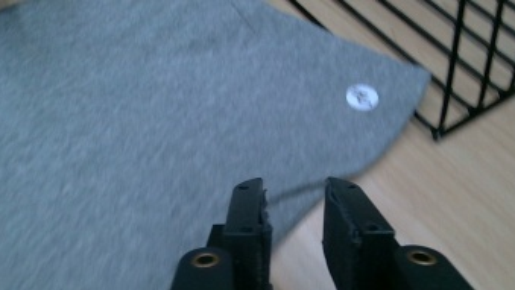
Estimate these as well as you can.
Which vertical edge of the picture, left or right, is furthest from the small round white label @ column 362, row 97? left
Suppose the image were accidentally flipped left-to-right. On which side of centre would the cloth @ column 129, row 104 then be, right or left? right
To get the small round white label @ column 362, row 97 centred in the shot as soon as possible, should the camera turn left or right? right
